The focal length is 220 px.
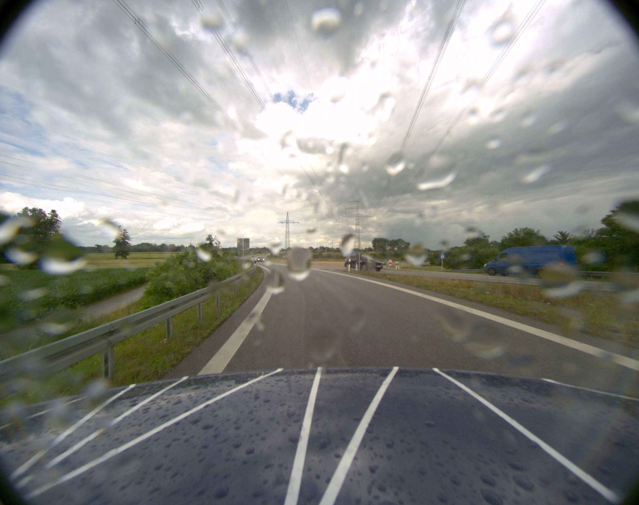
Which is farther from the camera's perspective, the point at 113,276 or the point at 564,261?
the point at 113,276

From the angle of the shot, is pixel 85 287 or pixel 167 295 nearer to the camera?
pixel 167 295

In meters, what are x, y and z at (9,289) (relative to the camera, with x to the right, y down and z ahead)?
(-34.04, 3.80, 24.54)

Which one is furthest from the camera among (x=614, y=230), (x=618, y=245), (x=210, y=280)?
(x=614, y=230)

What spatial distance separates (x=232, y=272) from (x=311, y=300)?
59.1 feet

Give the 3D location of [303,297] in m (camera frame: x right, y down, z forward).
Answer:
(-0.64, 1.58, 8.28)

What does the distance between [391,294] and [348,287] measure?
2.36m

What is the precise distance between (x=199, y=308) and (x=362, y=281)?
8.58m

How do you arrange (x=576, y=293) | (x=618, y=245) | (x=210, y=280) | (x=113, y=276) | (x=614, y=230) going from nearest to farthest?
(x=576, y=293)
(x=210, y=280)
(x=618, y=245)
(x=614, y=230)
(x=113, y=276)

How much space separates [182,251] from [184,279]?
2.70m

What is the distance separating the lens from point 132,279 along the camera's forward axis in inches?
1344

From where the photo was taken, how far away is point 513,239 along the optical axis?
7075cm

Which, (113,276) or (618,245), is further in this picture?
(113,276)

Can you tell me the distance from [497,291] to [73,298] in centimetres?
3414

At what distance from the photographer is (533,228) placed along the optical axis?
6982cm

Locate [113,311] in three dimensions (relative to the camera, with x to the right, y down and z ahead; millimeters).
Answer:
(-17889, 4881, 19363)

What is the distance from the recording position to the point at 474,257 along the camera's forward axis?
44.2 meters

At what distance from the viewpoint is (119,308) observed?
21.1 meters

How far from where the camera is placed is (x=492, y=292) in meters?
9.63

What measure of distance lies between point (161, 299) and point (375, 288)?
340 inches

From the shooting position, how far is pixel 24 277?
38.2 m

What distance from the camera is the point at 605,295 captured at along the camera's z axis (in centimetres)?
780

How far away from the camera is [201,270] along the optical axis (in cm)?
1194
